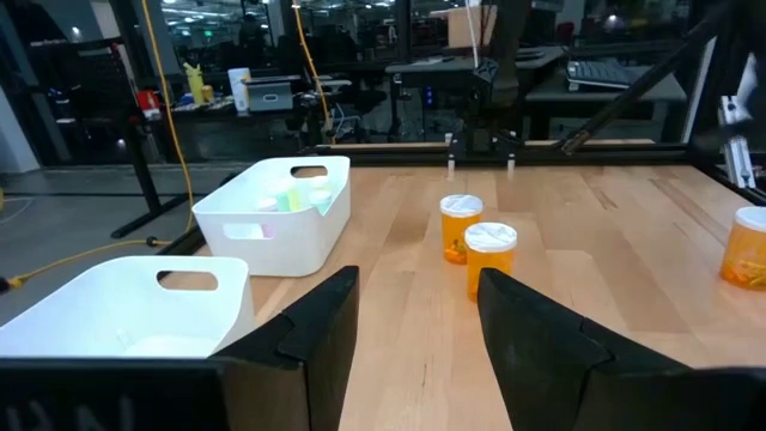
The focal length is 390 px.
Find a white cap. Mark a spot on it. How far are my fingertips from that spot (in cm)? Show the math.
Where the fingertips would meet: at (422, 287), depth ~ 11.0 cm
White cap: at (491, 237), depth ~ 35.0 cm
Forward = object depth - fingertip depth = 35.0 - 11.0 = 24.0 cm
Right of the fingertips ~ 8.5 cm
Down from the fingertips ~ -0.2 cm
Total distance = sqrt(forward**2 + right**2 + down**2) = sqrt(24.0**2 + 8.5**2 + (-0.2)**2) = 25.5 cm
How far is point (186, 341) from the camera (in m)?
0.346
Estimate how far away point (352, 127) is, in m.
2.714
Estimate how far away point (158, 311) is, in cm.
34.1
